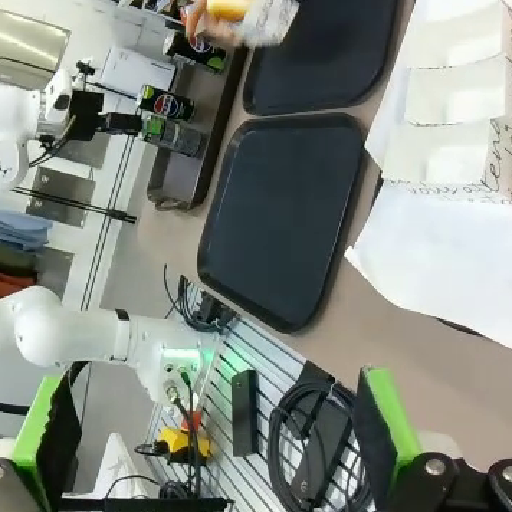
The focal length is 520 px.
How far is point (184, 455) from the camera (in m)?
0.979
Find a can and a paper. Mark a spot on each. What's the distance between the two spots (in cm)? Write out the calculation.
Can: pixel (156, 101), depth ≈ 102.3 cm
Paper: pixel (462, 263), depth ≈ 38.8 cm
Difference in the image plane ≈ 42.3 cm
Depth difference = 102.3 − 38.8 = 63.5 cm
Distance = √(difference in the image plane² + depth difference²) = √(42.3² + 63.5²) = 76.3 cm
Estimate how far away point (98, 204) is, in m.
4.455
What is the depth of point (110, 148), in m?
4.410
